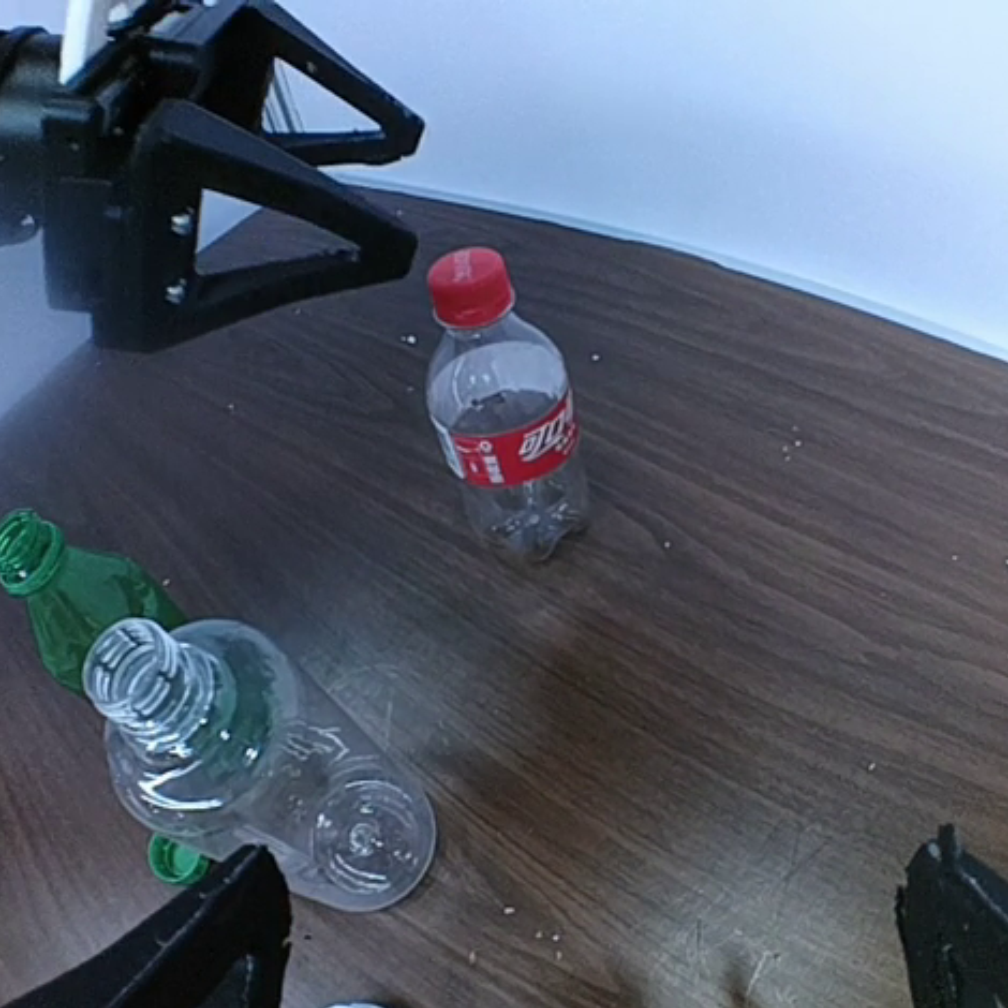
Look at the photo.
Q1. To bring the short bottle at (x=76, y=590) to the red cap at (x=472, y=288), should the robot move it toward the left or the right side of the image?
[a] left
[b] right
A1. [b]

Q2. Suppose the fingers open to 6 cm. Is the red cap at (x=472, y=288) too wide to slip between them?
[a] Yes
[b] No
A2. [b]

